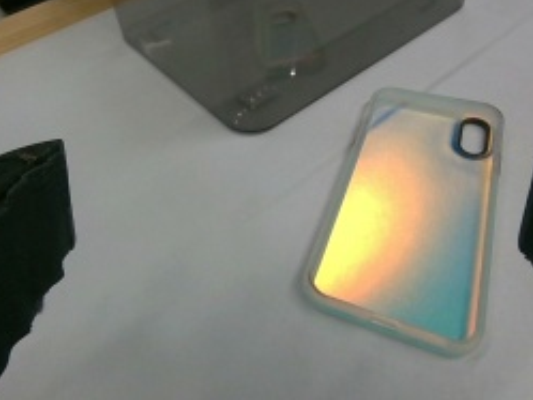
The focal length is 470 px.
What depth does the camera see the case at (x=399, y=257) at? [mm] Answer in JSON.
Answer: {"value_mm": 214}
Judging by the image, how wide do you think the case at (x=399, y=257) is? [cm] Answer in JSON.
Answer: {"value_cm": 7.8}
